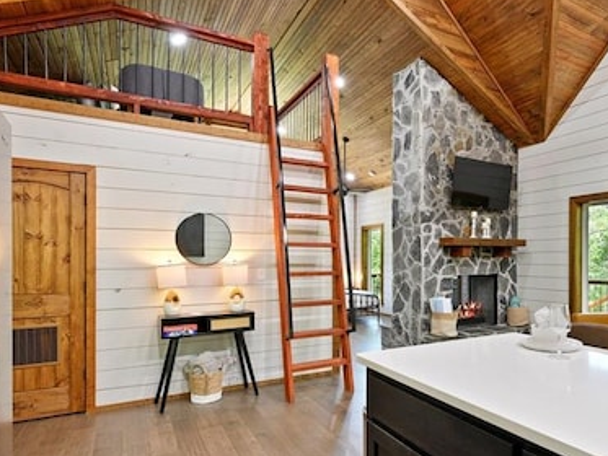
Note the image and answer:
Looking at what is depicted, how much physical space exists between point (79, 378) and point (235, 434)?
1.55 meters

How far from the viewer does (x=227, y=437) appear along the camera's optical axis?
3264 millimetres

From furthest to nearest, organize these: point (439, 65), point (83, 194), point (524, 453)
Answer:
point (439, 65)
point (83, 194)
point (524, 453)

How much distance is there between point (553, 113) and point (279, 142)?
328 cm

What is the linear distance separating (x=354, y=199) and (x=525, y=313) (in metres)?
6.56

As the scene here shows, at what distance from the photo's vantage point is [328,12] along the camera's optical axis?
18.1ft

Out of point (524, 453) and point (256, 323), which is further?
point (256, 323)

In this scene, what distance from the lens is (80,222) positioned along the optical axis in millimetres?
4121

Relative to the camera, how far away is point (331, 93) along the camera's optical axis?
15.8 feet

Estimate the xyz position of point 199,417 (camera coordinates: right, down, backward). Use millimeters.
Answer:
(-826, 1574, -3714)

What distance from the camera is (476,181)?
207 inches

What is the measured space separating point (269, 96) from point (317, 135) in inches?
38.8

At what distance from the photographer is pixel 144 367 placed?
4179 millimetres

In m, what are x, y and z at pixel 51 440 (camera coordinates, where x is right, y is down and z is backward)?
(-1.77, 1.55, -3.42)

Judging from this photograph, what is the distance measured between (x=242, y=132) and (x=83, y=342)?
238 cm

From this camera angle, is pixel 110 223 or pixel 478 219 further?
pixel 478 219

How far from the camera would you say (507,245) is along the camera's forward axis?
17.1 ft

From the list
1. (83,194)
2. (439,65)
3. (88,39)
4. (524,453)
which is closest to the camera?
(524,453)

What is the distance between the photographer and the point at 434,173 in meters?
5.25

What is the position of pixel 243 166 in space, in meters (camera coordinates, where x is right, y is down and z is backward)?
(-0.56, -0.59, -4.66)

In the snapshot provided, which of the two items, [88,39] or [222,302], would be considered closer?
[222,302]

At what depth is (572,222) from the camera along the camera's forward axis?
4786 millimetres

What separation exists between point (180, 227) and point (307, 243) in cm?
123
